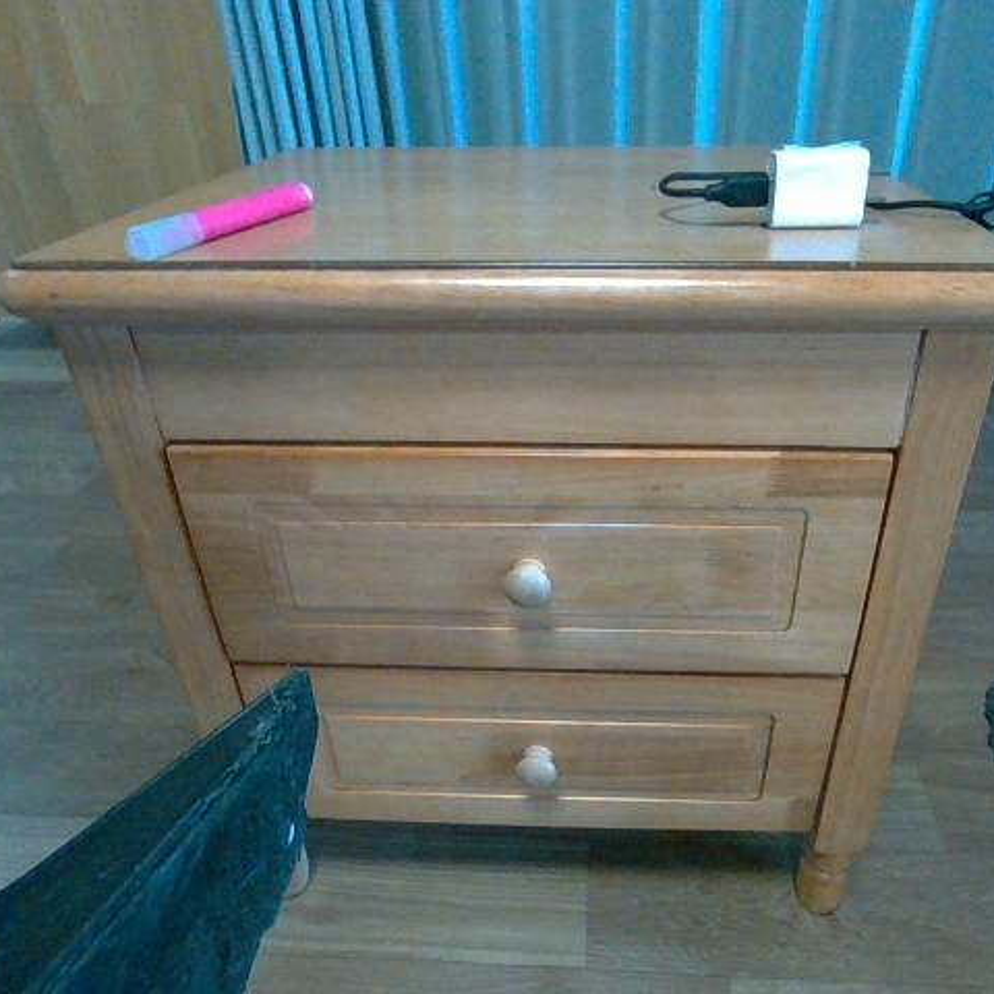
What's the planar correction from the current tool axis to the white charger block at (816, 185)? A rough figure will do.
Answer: Right: 112 mm, then up: 4 mm
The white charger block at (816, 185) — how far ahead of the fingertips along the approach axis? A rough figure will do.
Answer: About 357 mm
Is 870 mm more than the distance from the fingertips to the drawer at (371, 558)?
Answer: Yes
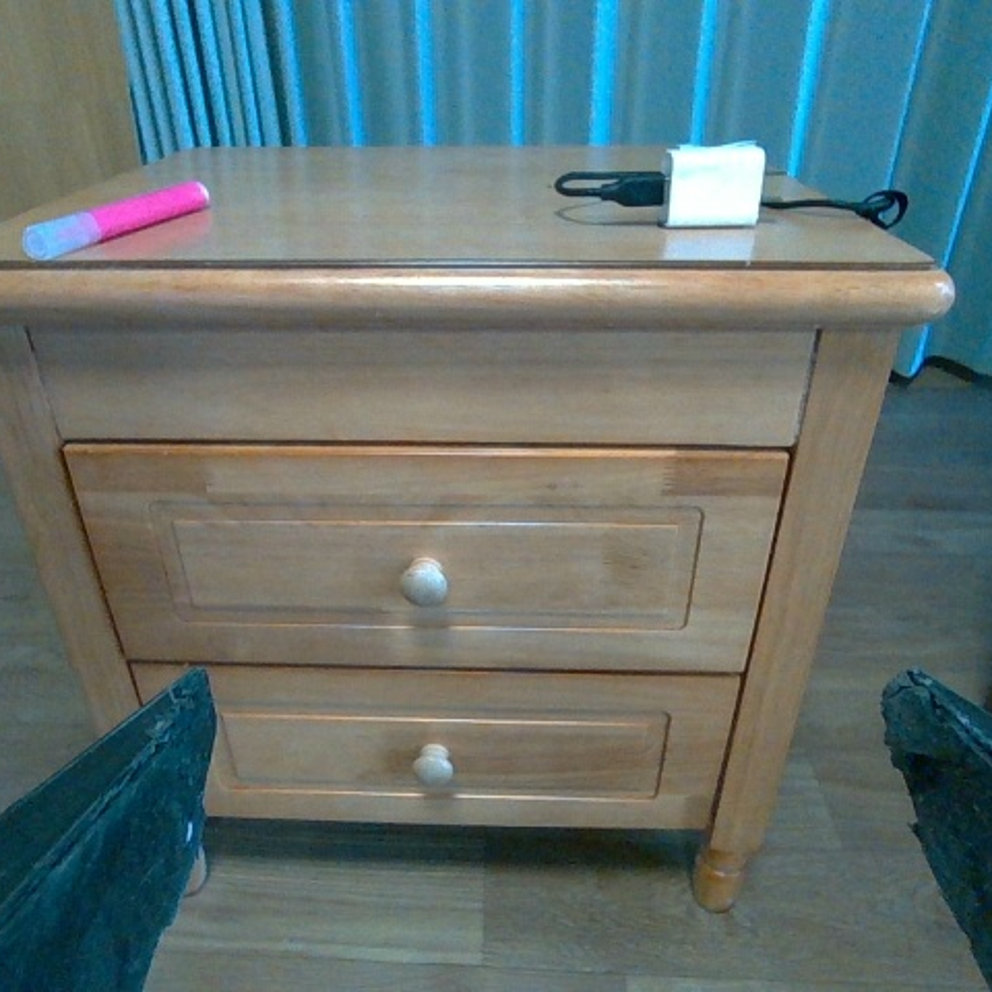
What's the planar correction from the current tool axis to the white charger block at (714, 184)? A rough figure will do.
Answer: Right: 112 mm, then up: 4 mm
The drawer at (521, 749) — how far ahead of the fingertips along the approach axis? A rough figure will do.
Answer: About 304 mm
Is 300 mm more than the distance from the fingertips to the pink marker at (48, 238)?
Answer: No
